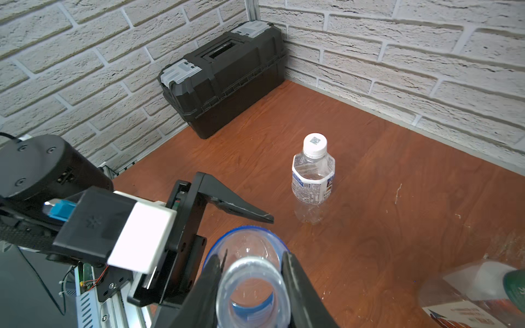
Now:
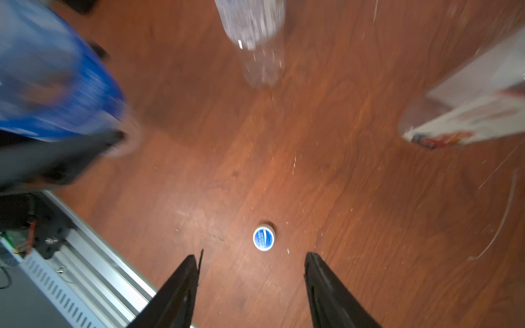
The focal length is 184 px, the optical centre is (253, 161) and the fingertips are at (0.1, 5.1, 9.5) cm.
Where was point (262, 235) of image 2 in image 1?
out of view
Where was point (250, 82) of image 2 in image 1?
[297, 216]
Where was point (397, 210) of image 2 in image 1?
out of view
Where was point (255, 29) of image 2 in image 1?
[311, 198]
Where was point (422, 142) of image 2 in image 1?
[441, 322]
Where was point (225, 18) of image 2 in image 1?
[295, 188]
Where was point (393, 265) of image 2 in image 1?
out of view
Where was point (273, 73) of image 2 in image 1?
[316, 216]
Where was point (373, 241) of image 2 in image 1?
out of view
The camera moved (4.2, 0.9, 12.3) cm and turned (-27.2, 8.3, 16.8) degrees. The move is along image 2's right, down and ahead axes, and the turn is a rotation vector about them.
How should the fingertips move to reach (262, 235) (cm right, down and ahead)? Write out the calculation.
In image 1: out of view, so can't triangulate
Estimated depth ≈ 25.6 cm
Right of the camera ≈ 1.3 cm
Down from the camera ≈ 9.7 cm
From the fingertips = (right, down, depth) − fingertips = (1.3, 9.7, 25.6) − (0.1, 5.1, 9.5) = (1.2, 4.6, 16.1) cm
Would the fingertips close on that exact spot? no
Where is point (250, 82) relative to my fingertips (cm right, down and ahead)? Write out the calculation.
In image 1: (297, 216)
Lens distortion: small, but non-square pixels can throw off triangulation
Estimated depth ≈ 28.7 cm
Right of the camera ≈ -0.5 cm
Down from the camera ≈ -11.4 cm
From the fingertips = (right, down, depth) − fingertips = (-0.5, -11.4, 28.7) − (0.1, 5.1, 9.5) = (-0.6, -16.5, 19.2) cm
Would the fingertips close on that exact spot? no
